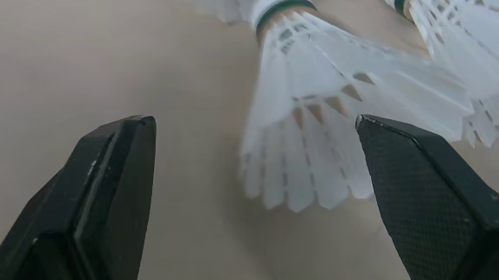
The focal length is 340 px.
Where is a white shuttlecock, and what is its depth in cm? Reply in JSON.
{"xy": [311, 138], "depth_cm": 11.7}
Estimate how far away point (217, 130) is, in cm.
11.8
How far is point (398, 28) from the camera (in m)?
0.157
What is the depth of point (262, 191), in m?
0.112
